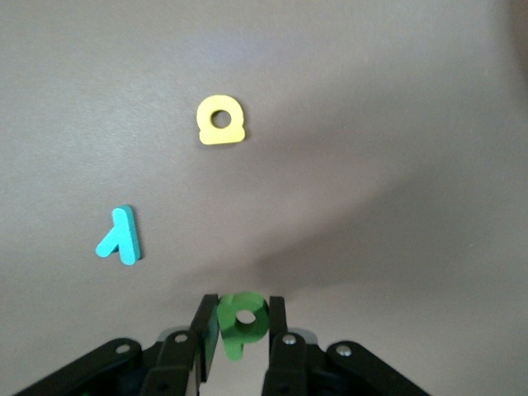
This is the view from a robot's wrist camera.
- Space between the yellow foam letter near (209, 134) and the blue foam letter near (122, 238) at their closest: 5.7 cm
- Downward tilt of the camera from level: 78°
